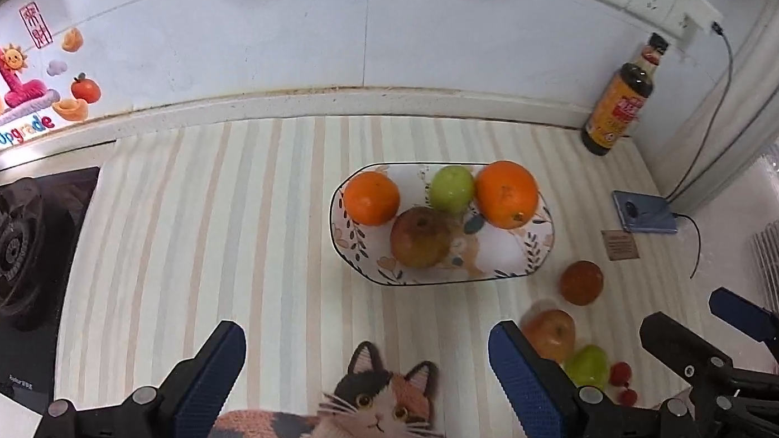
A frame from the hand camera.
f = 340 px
Q1. A box must be placed so both the green apple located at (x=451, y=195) and the small brown card located at (x=621, y=245) are to its left in the image. Which one should it sit just beside, the small brown card located at (x=621, y=245) or the green apple?
A1. The small brown card

Q2. To slide the brownish fruit located at (x=419, y=233) toward the brown fruit located at (x=550, y=331), which way do I push it, left or right, from the camera's view?
A2. Right

Q3. To slide the blue phone toward the green apple, which way should I push it, right or left, from the camera's view?
A3. Left

Q4. If rows were numbered upward starting from the bottom edge, which of the brownish fruit located at (x=419, y=233) or the brown fruit located at (x=550, y=331) would be in a higher-numbered row?
A4. The brownish fruit

Q5. Which way should a virtual pan shift the view, right or left, so that the blue phone drifts toward the edge?
A5. Left

Q6. Between the claim that the brown fruit located at (x=550, y=331) is further left than the brownish fruit located at (x=419, y=233) and the claim that the brownish fruit located at (x=419, y=233) is further left than the brown fruit located at (x=550, y=331), which is correct, the first claim or the second claim?
A6. The second claim

